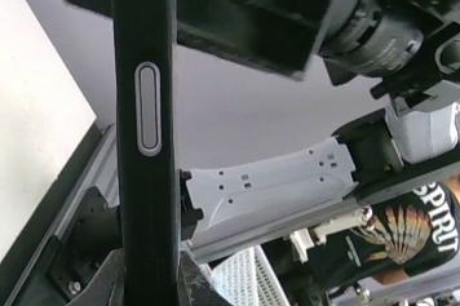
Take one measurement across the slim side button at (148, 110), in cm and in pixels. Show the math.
Physical size ~ 1.9 cm
Edges: (147, 62), (150, 155)
Apparent size = sqrt((150 - 147)**2 + (155 - 62)**2) = 93 px
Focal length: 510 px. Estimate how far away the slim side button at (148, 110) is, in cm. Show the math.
Distance = focal length * physical size / apparent size = 510 * 1.9 / 93 = 10.4 cm
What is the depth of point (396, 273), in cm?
231.8
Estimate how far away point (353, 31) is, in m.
0.294
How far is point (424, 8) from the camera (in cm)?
29.7
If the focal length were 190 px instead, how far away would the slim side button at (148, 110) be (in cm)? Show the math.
Distance = focal length * physical size / apparent size = 190 * 1.9 / 93 = 3.9 cm
